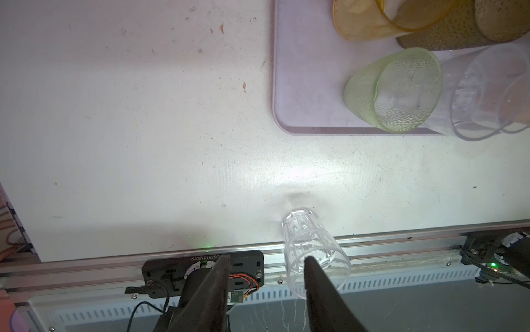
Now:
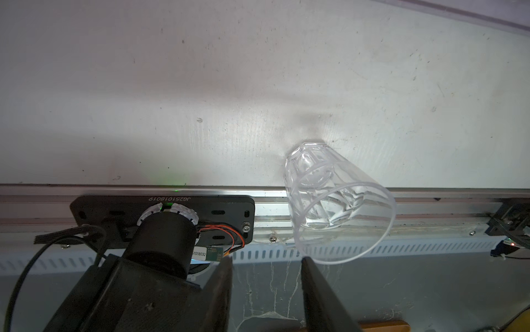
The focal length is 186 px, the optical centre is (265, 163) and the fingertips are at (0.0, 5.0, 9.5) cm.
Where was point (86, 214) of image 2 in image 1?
[150, 273]
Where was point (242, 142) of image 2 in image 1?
[251, 215]
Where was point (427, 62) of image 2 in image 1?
[366, 154]
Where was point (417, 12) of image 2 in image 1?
[350, 132]
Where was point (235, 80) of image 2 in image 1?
[243, 179]
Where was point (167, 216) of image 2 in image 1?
[204, 271]
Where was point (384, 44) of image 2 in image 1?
[334, 149]
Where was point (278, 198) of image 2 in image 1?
[280, 250]
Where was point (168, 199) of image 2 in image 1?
[203, 258]
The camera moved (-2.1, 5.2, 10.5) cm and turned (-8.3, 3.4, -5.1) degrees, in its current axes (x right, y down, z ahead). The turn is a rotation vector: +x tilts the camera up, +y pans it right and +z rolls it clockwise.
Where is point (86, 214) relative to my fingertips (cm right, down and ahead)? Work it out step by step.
In image 1: (150, 273)
Lens distortion: small
Corrected for the turn = (150, 273) rotated by (8.3, -3.4, 5.1) degrees = (135, 232)
Disparity in x = 135 - 86 = 49 px
Pixels from centre = 135 - 265 = -130 px
Depth = (focal length * move right - pixels from centre * move ahead) / disparity = (186 * (-2.1) - (-130) * 10.5) / 49 = (-390.6 - (-1365)) / 49 = 974.4 / 49 = 19.9 cm
Right of the camera: about -19.3 cm
Down from the camera: about 5.1 cm
From the fingertips = (right, down, depth) - fingertips = (-19.3, 5.1, 19.9) - (0.0, 5.0, 9.5) = (-19.3, 0.1, 10.4) cm
Would the fingertips close on that exact spot? no
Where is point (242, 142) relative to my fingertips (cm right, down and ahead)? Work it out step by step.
In image 1: (251, 215)
Lens distortion: small, but non-square pixels can throw off triangulation
Depth by eye: about 19.7 cm
Right of the camera = (x - centre x) * depth / focal length = (242 - 265) * 19.7 / 186 = -2.4 cm
Down from the camera = (y - centre y) * depth / focal length = (142 - 163) * 19.7 / 186 = -2.2 cm
From the fingertips = (right, down, depth) - fingertips = (-2.4, -2.2, 19.7) - (0.0, 5.0, 9.5) = (-2.4, -7.2, 10.2) cm
Would the fingertips close on that exact spot? no
